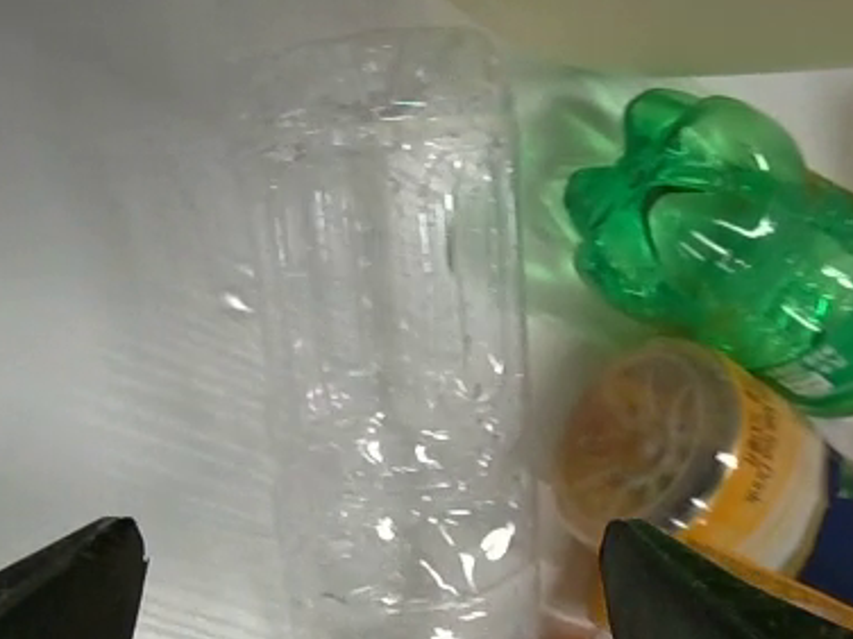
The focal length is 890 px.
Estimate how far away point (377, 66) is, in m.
0.224
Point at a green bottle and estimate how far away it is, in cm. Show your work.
Position in the image: (718, 239)
Edge pixels: (731, 357), (827, 182)
Size in the image = sqrt((827 - 731)^2 + (357 - 182)^2) = 200 px
Physical size: about 5.1 cm
Distance from the camera = focal length * physical size / size in the image = 890 * 5.1 / 200 = 22.7 cm
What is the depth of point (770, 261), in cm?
22.5
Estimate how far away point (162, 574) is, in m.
0.231
